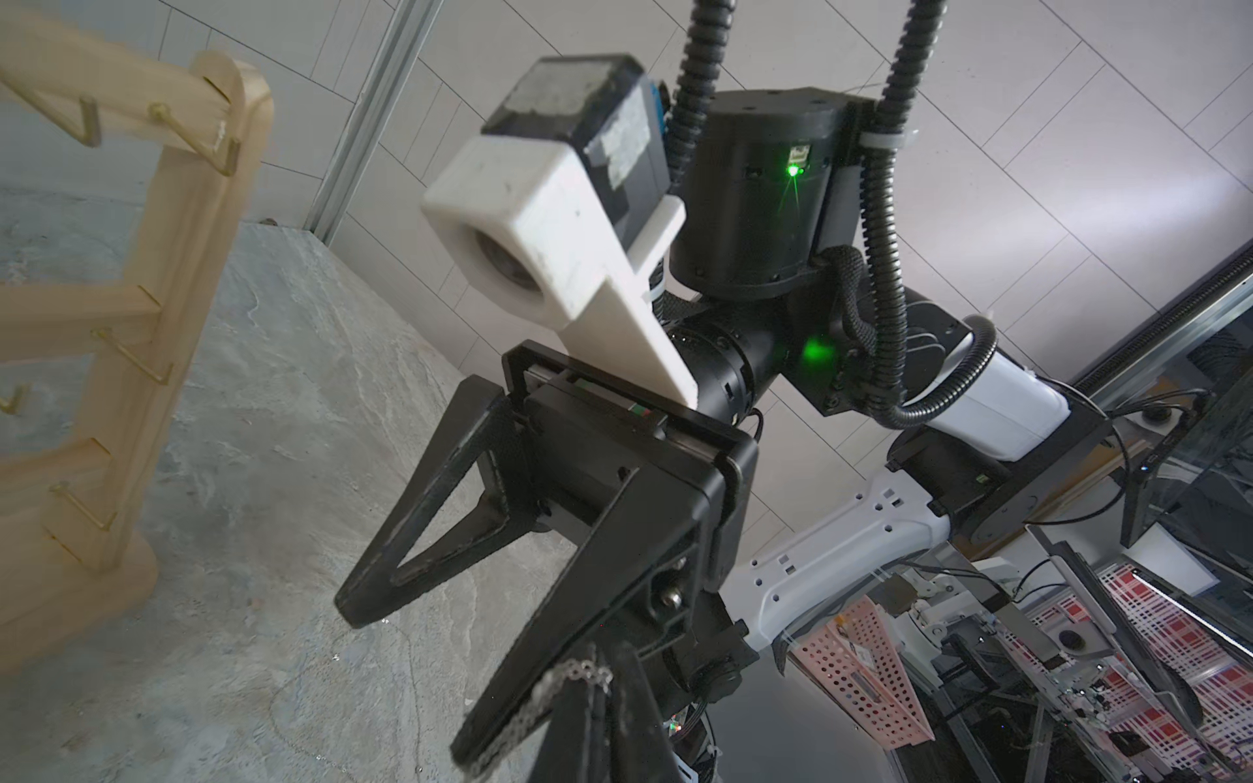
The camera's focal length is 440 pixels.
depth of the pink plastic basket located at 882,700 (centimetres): 69.9
